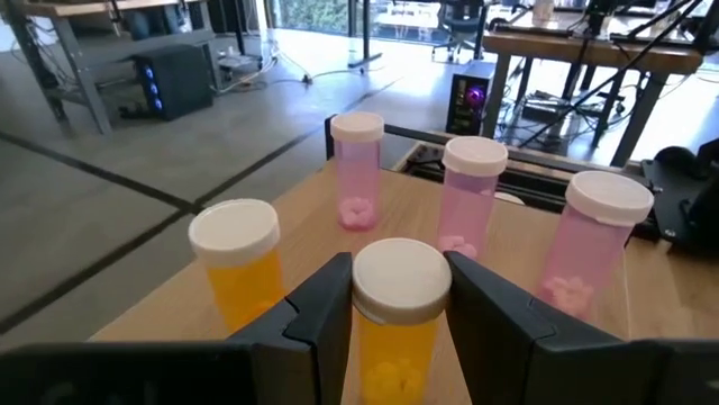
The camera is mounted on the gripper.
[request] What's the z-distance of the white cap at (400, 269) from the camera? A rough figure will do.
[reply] 0.09 metres
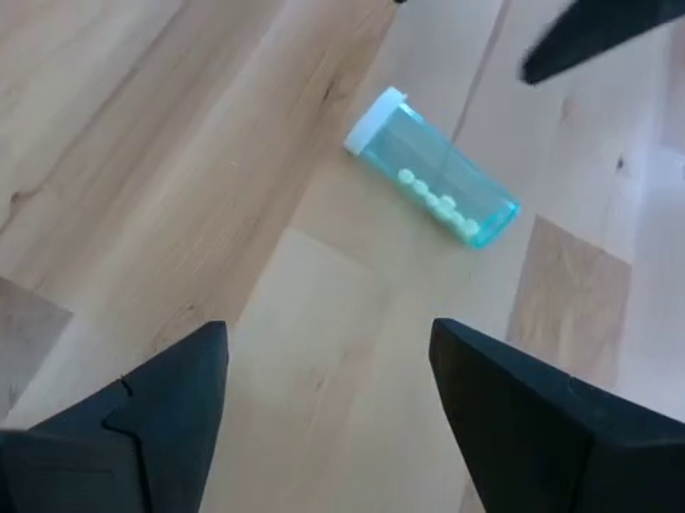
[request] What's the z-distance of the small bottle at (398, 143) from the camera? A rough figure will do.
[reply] 0.18 metres
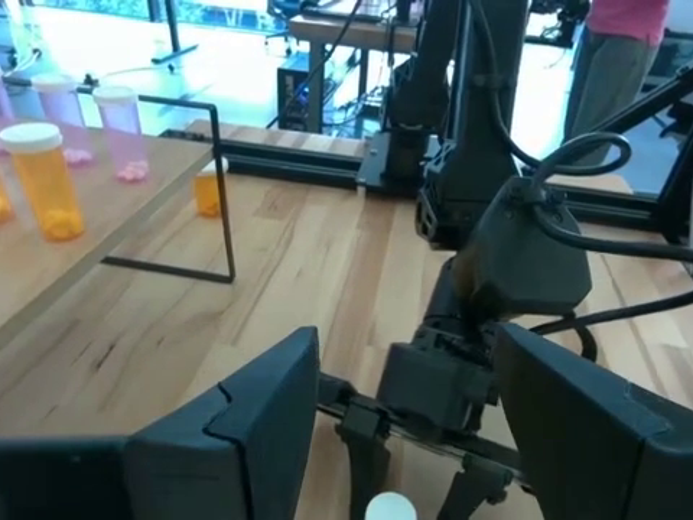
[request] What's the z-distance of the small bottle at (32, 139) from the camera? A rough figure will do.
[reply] 0.23 metres
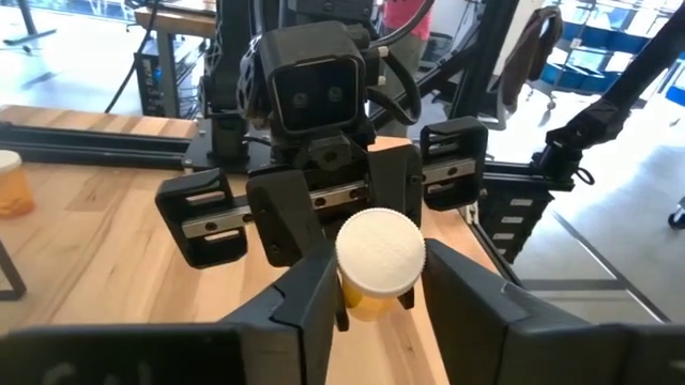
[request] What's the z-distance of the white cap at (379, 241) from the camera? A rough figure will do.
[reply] 0.09 metres
